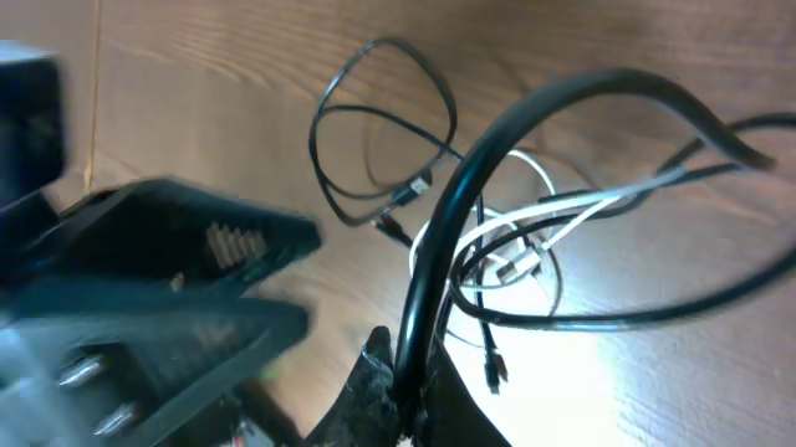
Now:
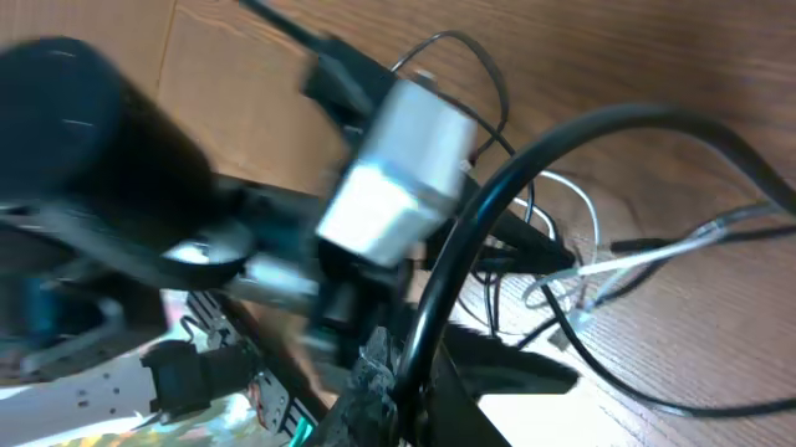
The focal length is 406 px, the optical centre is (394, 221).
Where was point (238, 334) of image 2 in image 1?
hidden
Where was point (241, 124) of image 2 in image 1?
[186, 159]
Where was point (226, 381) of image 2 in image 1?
[209, 439]
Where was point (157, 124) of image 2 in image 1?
moved
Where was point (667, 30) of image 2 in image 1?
[613, 17]
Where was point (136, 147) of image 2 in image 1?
moved
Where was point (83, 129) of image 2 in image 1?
moved
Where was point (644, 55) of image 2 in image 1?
[593, 46]
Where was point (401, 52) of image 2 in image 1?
[337, 67]
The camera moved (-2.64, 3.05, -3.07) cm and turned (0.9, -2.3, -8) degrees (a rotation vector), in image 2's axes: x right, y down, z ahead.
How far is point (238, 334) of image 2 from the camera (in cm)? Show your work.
Same point in image 1: hidden, so can't triangulate
Depth ~ 57.1 cm
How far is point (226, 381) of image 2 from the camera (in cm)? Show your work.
Same point in image 1: (209, 439)
Lens distortion: small
Without the rotation = (209, 439) rotated by (-0.9, 2.3, 8) degrees = (198, 417)
Parallax in y = 417 - 381 = 36 px
Pixels from centre = 417 - 221 = 196 px
Depth = (focal length * move down - pixels from centre * move ahead) / parallax = (406 * 3.05 - 196 * (-3.07)) / 36 = (1238.3 - (-601.72)) / 36 = 1840.02 / 36 = 51.1 cm
